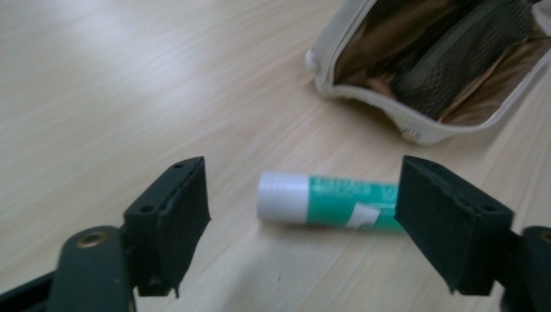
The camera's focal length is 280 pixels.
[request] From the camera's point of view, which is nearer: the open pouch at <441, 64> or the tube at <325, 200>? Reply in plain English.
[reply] Should be the tube.
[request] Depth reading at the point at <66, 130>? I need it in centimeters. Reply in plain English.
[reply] 20.1 cm from the camera.
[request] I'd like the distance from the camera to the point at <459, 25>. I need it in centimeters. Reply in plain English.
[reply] Depth: 19.6 cm.
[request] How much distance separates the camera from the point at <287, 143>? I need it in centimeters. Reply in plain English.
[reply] About 19.4 cm.
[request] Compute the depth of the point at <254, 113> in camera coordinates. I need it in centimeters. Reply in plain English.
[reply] Depth: 21.0 cm.
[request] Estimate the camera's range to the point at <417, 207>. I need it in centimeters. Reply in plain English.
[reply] Around 8.7 cm.
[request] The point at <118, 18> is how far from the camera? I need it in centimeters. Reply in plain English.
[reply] Approximately 29.2 cm.
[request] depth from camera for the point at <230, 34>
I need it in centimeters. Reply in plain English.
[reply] It's about 27.3 cm away.
